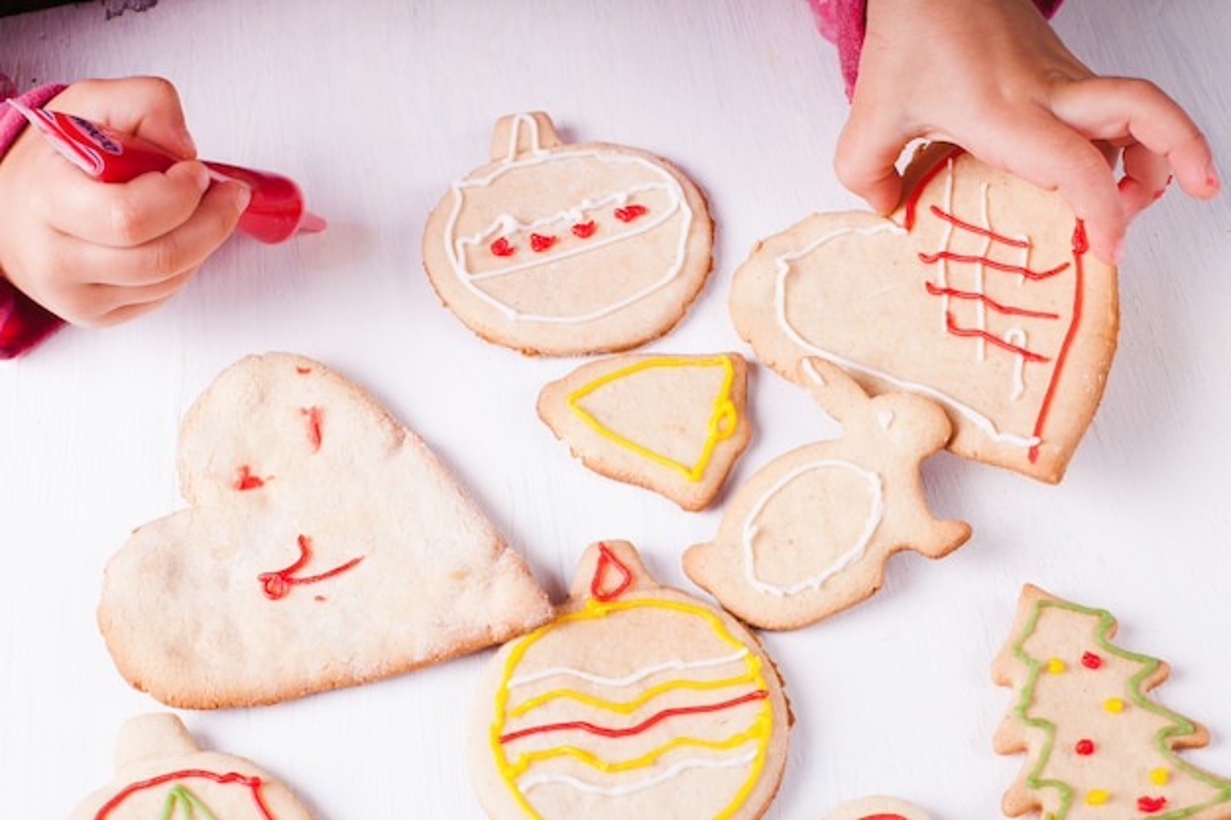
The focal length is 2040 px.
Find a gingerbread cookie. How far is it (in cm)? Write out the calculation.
Position in the image: (307, 551)
Endpoints: (107, 571), (496, 531)
Size in pixels = sqrt((496 - 107)^2 + (571 - 531)^2) = 391 px
Actual size: about 8.4 cm
Distance from the camera = focal length * actual size / size in pixels = 2040 * 8.4 / 391 = 43.8 cm
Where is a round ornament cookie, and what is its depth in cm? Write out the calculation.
Position in the image: (569, 244)
Endpoints: (423, 236), (710, 248)
Size in pixels = sqrt((710 - 423)^2 + (248 - 236)^2) = 287 px
Actual size: about 6.8 cm
Distance from the camera = focal length * actual size / size in pixels = 2040 * 6.8 / 287 = 48.3 cm
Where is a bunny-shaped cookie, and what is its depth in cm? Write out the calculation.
Position in the image: (828, 510)
Endpoints: (730, 610), (935, 404)
Size in pixels = sqrt((935 - 730)^2 + (610 - 404)^2) = 291 px
Actual size: about 6.3 cm
Distance from the camera = focal length * actual size / size in pixels = 2040 * 6.3 / 291 = 44.2 cm
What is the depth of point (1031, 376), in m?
0.45
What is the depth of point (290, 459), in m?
0.45
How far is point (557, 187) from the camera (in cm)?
49.0
